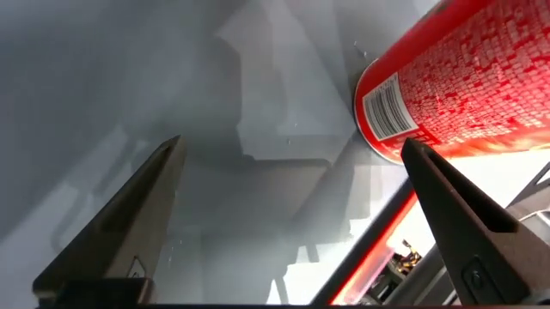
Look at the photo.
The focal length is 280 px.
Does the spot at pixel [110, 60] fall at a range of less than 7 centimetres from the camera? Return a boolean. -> false
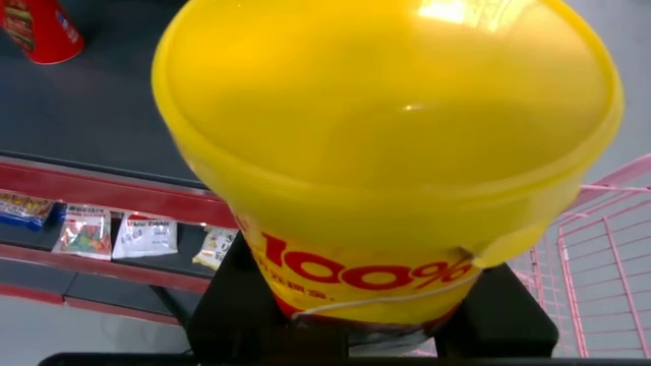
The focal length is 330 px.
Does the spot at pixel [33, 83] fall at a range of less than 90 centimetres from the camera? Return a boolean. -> true
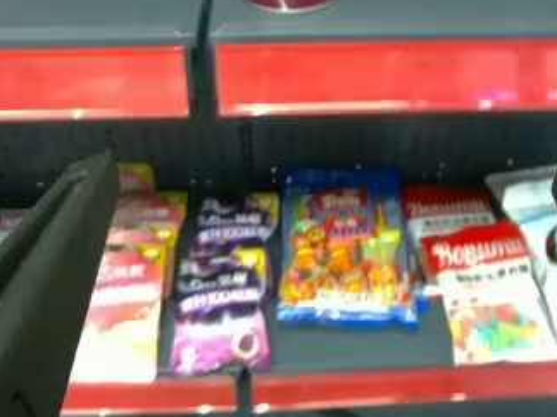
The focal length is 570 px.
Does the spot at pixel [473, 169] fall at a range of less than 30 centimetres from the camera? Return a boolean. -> false
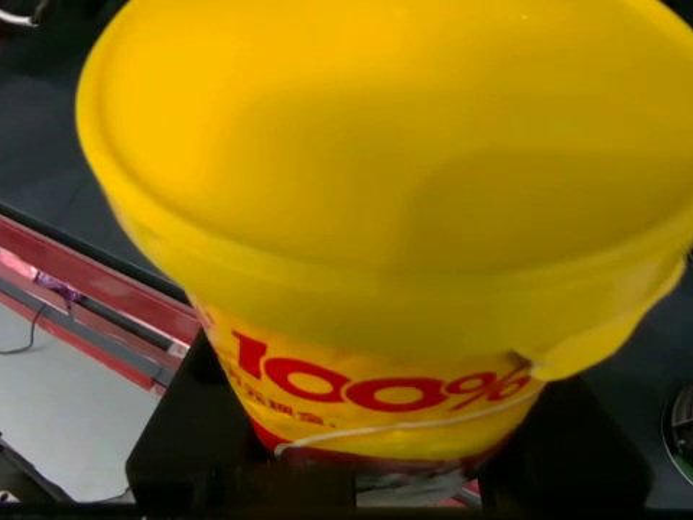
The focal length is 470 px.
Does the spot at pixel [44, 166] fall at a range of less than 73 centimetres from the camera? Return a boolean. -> true
